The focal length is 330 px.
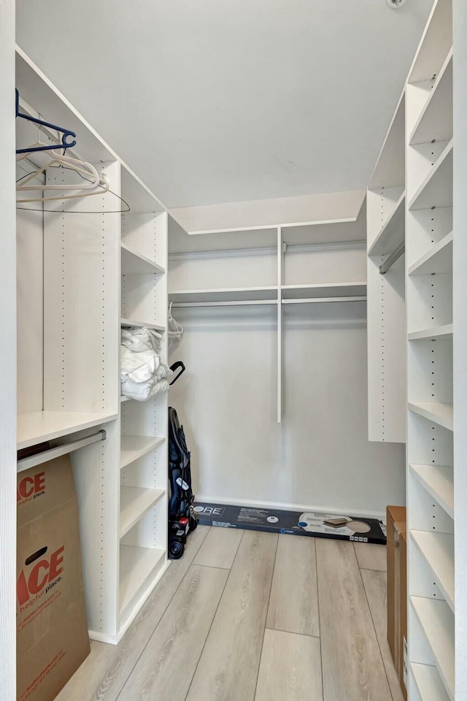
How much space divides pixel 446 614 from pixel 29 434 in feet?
4.51

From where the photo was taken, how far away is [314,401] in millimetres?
2539

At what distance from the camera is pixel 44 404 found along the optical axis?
4.84 feet

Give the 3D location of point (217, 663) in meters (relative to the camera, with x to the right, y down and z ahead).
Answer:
(-0.07, 1.26, 1.31)

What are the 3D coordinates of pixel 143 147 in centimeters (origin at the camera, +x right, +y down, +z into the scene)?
(-54, -122, 196)

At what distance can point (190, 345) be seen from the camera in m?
2.74

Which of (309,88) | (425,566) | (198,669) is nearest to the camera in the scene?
(425,566)

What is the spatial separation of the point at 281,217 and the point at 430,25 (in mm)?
1666

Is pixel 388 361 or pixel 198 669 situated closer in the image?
pixel 198 669

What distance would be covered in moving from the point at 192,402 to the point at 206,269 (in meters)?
1.12

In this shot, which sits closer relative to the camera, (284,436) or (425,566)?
(425,566)

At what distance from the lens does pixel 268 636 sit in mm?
1440

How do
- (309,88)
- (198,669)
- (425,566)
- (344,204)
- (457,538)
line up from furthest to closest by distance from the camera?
1. (344,204)
2. (309,88)
3. (198,669)
4. (425,566)
5. (457,538)

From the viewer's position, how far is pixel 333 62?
1379 mm

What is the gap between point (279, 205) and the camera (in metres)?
2.54

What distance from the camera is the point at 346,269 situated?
8.14 ft

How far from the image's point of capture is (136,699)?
1.16 meters

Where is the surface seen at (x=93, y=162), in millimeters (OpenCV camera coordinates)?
(-625, -835, 1449)

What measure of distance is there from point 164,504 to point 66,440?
0.80 m

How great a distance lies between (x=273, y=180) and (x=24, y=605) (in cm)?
255

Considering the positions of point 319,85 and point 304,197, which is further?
point 304,197

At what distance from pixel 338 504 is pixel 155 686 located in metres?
1.69

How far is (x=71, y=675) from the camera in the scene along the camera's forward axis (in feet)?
4.08
